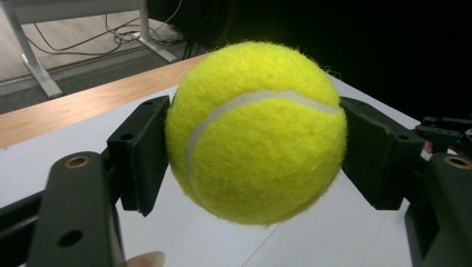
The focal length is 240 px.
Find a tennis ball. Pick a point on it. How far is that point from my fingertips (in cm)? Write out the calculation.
Where the fingertips would meet: pixel (246, 123), depth ≈ 10.8 cm
Tennis ball: pixel (256, 130), depth ≈ 7.5 cm
Ahead = object depth - fingertip depth = 7.5 - 10.8 = -3.3 cm
Right of the fingertips ≈ 0.2 cm
Down from the fingertips ≈ 0.4 cm
Total distance = sqrt(ahead^2 + right^2 + down^2) = sqrt((-3.3)^2 + 0.2^2 + 0.4^2) = 3.3 cm
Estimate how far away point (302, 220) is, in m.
0.299
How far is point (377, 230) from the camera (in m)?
0.308
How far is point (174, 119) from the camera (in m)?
0.090
